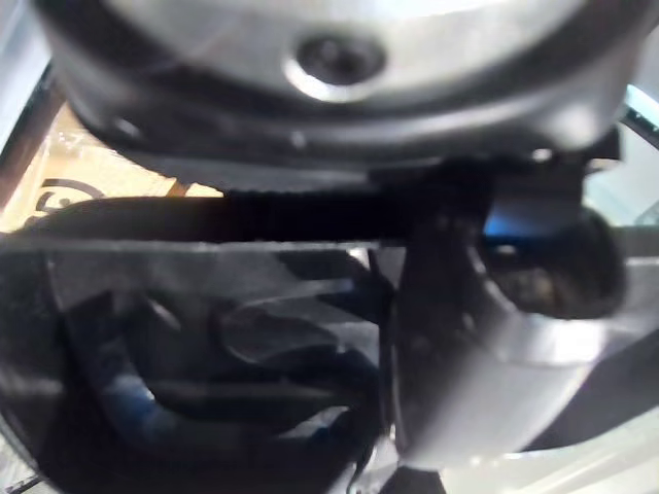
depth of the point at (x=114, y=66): 4.2 cm
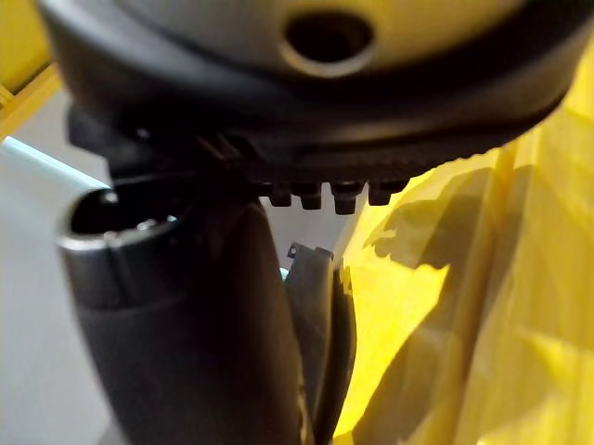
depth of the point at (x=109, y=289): 4.7 cm
